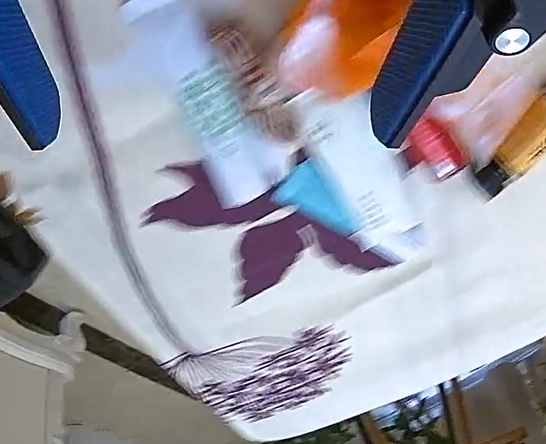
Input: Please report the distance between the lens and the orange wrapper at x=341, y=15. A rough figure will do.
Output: 14 cm
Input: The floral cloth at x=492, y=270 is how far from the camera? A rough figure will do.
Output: 31 cm
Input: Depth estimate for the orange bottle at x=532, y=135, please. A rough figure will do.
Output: 21 cm
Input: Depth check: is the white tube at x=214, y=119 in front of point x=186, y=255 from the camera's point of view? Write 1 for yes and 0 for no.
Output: 1
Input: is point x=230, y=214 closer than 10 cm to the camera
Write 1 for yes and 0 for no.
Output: 0
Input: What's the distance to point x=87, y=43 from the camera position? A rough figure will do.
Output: 16 cm
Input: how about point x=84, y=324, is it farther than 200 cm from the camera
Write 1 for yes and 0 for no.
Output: 0
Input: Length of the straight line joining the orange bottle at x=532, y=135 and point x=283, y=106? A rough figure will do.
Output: 13 cm
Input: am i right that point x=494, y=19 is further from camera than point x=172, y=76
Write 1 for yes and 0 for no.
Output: 0
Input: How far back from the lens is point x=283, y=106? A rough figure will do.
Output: 19 cm
